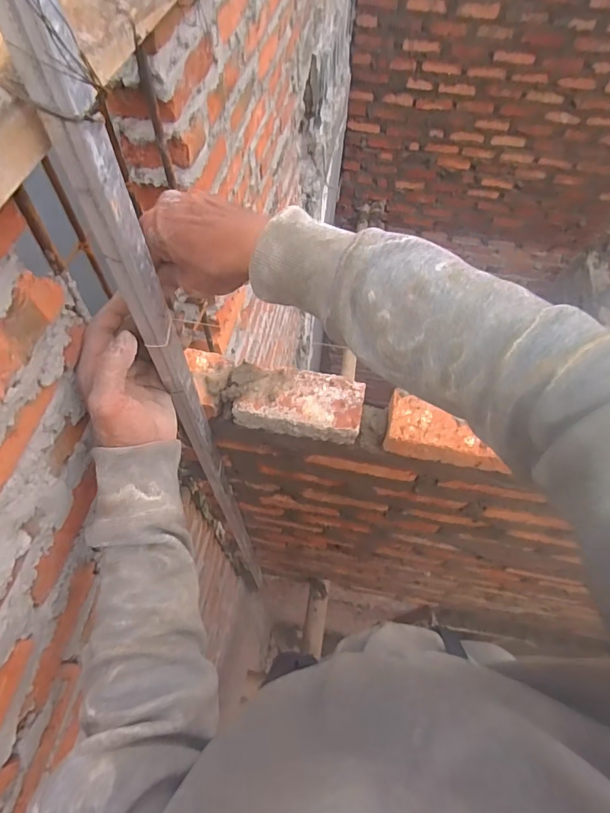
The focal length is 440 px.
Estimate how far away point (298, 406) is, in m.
0.549
